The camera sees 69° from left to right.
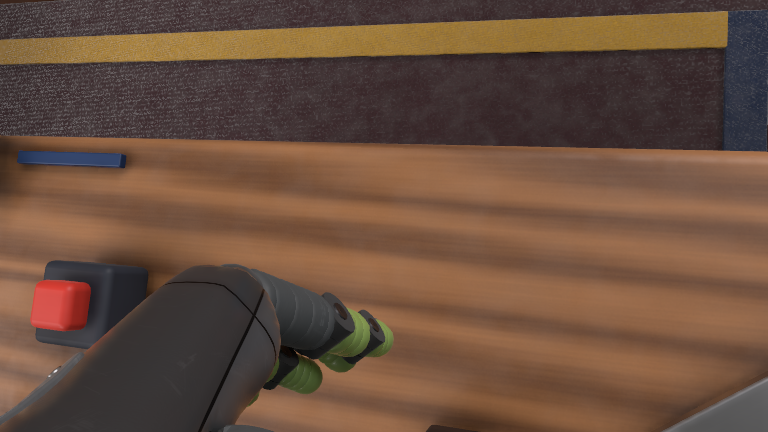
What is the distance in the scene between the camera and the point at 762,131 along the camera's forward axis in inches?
44.04

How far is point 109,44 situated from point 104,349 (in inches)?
68.01

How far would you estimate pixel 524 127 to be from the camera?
1.25m

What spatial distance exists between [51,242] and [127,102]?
1055 millimetres

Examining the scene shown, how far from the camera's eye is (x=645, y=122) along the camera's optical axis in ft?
3.89

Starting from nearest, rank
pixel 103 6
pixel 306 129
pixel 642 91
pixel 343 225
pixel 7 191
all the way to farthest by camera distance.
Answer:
pixel 343 225 < pixel 7 191 < pixel 642 91 < pixel 306 129 < pixel 103 6

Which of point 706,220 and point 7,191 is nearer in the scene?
point 706,220

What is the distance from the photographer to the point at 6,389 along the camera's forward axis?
607mm

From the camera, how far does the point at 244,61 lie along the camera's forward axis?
1.47 metres

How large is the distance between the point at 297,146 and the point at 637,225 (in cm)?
31.8

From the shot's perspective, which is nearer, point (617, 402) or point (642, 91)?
point (617, 402)

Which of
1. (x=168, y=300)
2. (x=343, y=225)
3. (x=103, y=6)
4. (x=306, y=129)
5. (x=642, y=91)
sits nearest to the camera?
(x=168, y=300)

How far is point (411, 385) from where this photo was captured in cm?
49.2

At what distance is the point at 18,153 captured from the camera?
63.0cm

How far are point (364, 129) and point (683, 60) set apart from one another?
71.4 centimetres

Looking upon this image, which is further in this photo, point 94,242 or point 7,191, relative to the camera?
point 7,191

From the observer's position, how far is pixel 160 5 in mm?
1561

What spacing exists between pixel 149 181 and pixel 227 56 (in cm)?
97.6

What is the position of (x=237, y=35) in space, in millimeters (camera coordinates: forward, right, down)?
(1472, -387, -477)

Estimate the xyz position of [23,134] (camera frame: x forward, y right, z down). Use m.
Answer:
(1.635, -1.057, -0.239)

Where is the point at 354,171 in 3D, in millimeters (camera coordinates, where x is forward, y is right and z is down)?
(531, -28, -42)

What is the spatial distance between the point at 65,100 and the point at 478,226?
153.8 centimetres

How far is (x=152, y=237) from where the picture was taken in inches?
22.89
